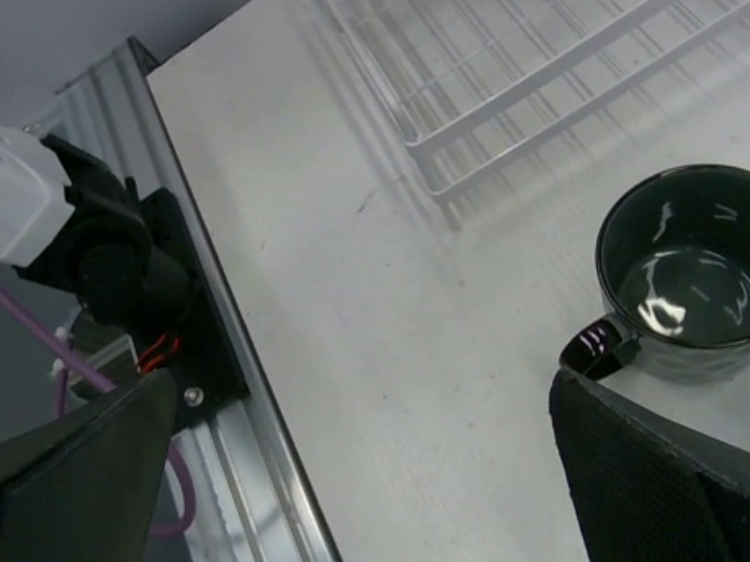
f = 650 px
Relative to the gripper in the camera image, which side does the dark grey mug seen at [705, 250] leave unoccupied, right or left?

left

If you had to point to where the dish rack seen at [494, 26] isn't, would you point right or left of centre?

left

